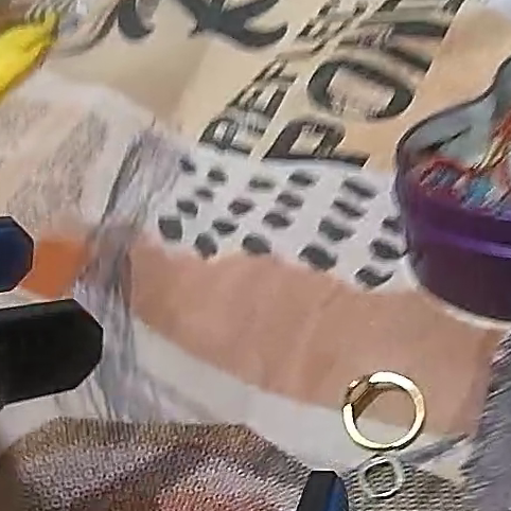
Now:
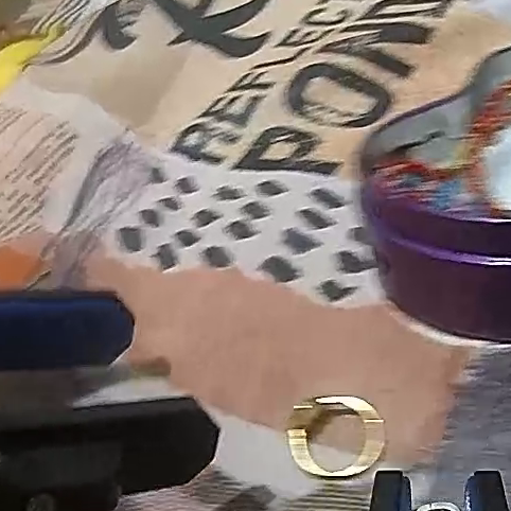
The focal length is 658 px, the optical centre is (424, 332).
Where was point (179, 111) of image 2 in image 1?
[204, 103]
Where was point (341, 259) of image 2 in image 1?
[376, 247]
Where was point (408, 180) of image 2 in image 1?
[442, 176]
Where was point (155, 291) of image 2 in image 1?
[196, 276]
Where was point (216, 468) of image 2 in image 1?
[268, 442]
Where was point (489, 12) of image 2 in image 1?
[500, 9]
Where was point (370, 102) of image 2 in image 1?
[389, 96]
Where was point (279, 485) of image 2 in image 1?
[334, 457]
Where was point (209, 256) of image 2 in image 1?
[248, 244]
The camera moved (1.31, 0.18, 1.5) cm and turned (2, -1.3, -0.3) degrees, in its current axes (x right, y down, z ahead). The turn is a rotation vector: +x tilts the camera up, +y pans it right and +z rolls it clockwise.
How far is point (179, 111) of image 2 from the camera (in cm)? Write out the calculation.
Match in image 1: (204, 103)
Lens distortion: too large to triangulate
Estimated depth ≈ 23.6 cm
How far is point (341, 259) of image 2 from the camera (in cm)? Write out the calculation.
Match in image 1: (376, 247)
Lens distortion: small
Corrected for the turn = (376, 247) rotated by (-2, 1.3, 0.3) degrees = (392, 270)
Shift in x = 392 - 341 = 51 px
Pixels from centre = 392 - 424 = -32 px
Depth = (focal length × move right - pixels from centre × move ahead) / shift = (658 × 1.31 - (-32) × 1.5) / 51 = (861.98 - (-48)) / 51 = 909.98 / 51 = 17.8 cm
